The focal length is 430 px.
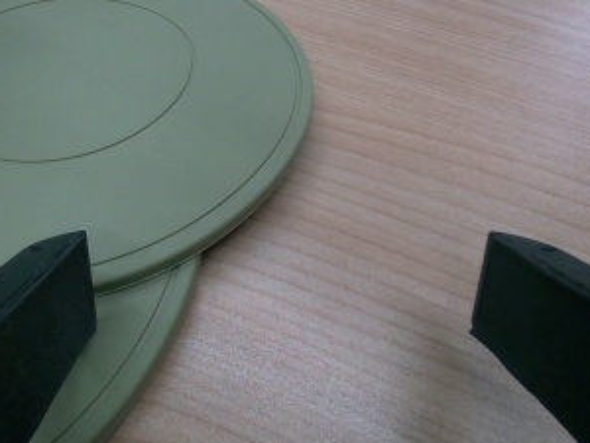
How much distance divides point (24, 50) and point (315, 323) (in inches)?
4.84

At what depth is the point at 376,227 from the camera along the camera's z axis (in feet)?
0.419

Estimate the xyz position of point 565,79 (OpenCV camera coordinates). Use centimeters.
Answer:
(10.0, -5.3, 17.0)

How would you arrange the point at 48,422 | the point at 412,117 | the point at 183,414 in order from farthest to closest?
the point at 412,117, the point at 183,414, the point at 48,422

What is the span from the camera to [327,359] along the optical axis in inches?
4.20

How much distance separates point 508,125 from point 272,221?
0.091 m

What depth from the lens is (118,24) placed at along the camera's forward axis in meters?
0.143

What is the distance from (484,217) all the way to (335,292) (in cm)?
5.3

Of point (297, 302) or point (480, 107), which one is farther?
point (480, 107)

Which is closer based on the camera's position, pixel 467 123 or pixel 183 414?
pixel 183 414

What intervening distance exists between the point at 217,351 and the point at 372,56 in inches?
4.89

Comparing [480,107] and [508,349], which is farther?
[480,107]

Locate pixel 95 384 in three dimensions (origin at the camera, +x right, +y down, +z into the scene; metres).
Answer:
(-0.039, 0.032, 0.078)

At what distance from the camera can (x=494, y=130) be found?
15.2cm

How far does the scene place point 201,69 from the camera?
13.6 cm

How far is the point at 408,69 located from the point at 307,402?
12.4cm

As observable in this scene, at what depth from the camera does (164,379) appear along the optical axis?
100 millimetres

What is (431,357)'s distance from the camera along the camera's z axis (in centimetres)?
11.0

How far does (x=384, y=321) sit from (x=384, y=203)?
3.7cm

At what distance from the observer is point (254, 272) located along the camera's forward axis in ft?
0.381

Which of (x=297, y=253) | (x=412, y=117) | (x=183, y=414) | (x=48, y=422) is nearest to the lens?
(x=48, y=422)

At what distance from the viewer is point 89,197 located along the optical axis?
0.315 feet

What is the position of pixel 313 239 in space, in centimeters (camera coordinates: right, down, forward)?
(0.5, 0.5, 12.3)
